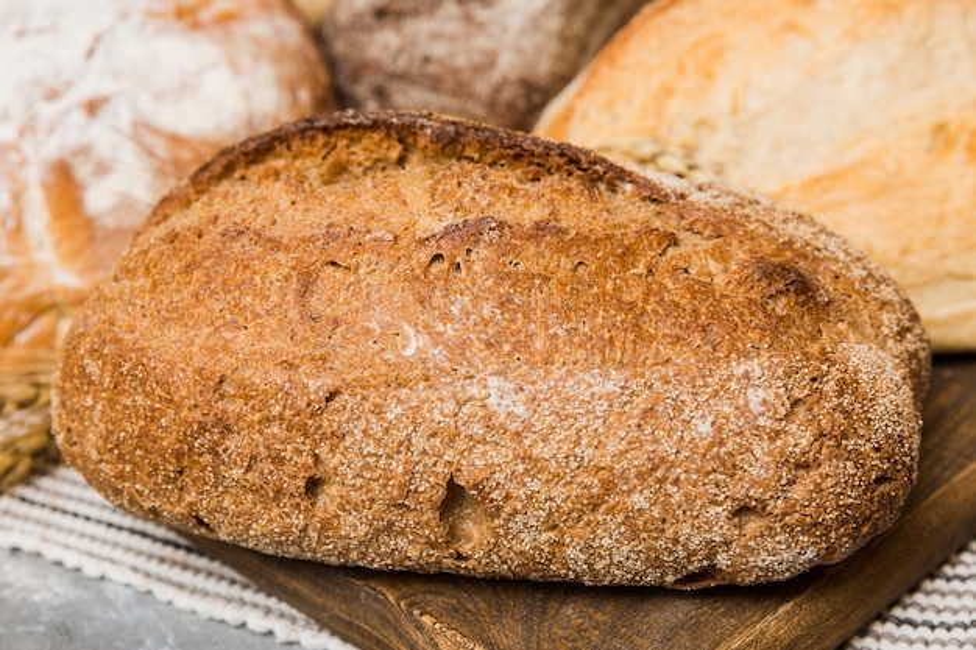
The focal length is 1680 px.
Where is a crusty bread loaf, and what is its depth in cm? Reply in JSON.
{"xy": [490, 362], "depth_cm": 46.2}
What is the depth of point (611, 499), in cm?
45.9
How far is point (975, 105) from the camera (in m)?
0.583
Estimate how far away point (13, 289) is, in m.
0.616
